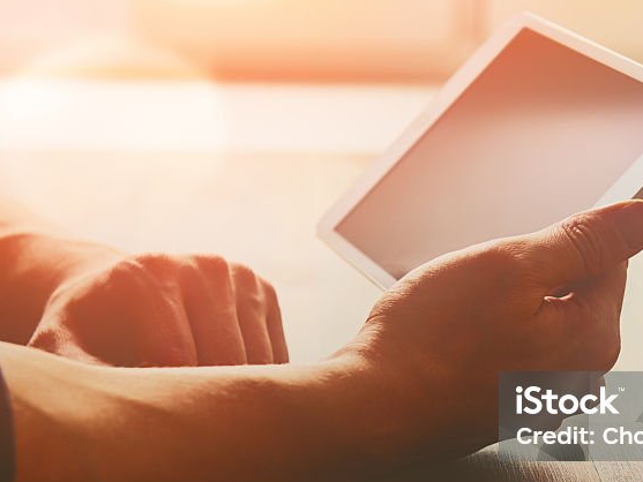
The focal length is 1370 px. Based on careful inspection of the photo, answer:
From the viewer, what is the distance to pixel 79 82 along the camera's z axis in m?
2.13

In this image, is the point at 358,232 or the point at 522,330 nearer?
the point at 522,330

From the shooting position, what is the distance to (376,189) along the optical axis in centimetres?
103

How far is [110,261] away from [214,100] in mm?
1163

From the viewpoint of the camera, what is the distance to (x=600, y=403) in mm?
856

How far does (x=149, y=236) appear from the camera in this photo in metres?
1.34

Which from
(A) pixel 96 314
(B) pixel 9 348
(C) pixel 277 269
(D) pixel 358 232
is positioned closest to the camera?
(B) pixel 9 348

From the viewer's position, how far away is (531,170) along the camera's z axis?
0.93 metres

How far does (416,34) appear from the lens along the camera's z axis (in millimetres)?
2142

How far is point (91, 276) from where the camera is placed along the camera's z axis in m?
0.83

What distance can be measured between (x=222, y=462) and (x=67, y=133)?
1179mm

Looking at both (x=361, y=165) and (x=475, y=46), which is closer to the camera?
(x=361, y=165)

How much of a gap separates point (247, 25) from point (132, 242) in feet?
2.92

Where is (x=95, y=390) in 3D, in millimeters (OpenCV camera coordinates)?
(-112, 74, 684)

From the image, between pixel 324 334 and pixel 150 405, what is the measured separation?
14.3 inches

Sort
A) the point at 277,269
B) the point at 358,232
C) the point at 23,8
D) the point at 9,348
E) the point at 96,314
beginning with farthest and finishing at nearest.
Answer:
the point at 23,8
the point at 277,269
the point at 358,232
the point at 96,314
the point at 9,348

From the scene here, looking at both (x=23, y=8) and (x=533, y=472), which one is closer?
(x=533, y=472)

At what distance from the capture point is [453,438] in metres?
0.77

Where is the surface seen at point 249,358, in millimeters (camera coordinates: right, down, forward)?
(-44, 72, 844)

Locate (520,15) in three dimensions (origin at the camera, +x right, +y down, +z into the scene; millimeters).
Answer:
(150, -171, 1036)

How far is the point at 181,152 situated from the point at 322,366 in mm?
1004

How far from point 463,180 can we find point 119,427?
392 mm

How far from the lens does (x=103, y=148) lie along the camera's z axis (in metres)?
1.74
